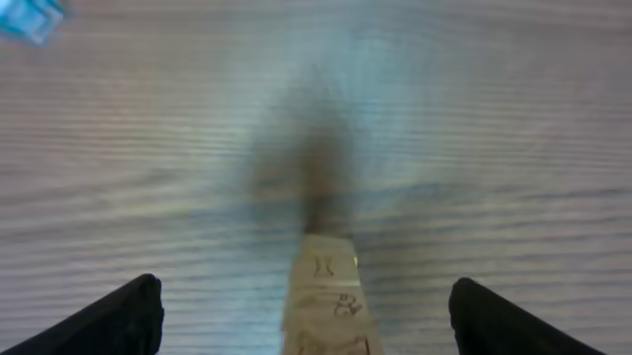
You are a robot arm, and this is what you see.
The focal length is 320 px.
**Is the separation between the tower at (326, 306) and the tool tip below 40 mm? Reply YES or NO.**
YES

